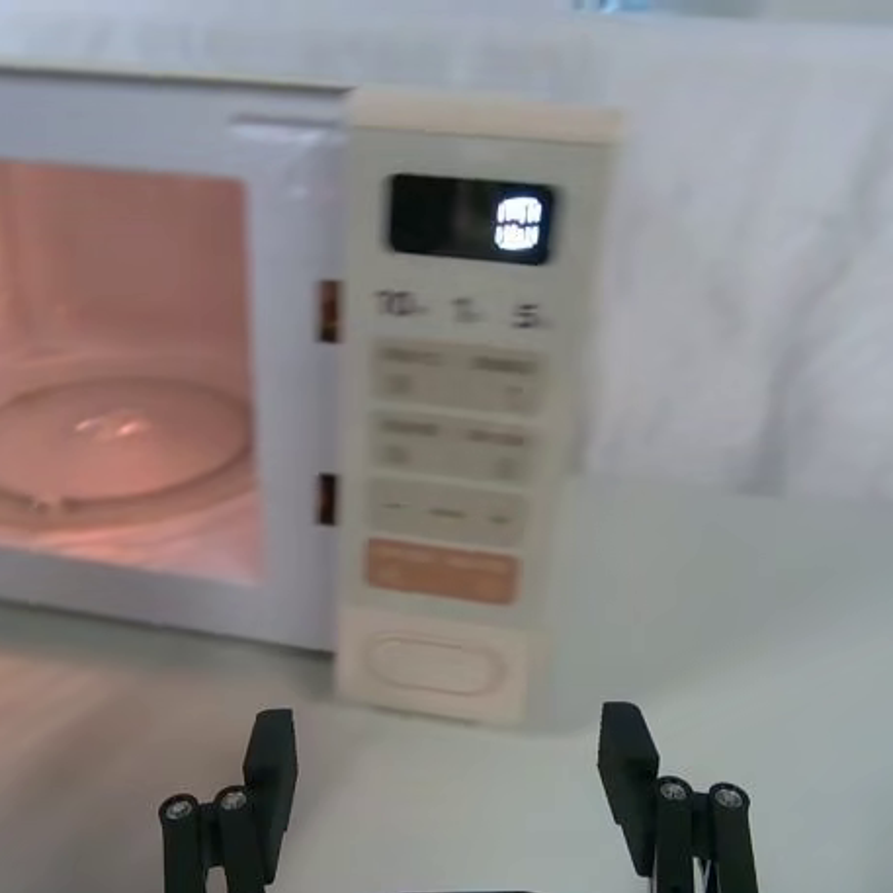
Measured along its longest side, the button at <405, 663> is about two inches.
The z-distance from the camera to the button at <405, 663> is twelve inches.
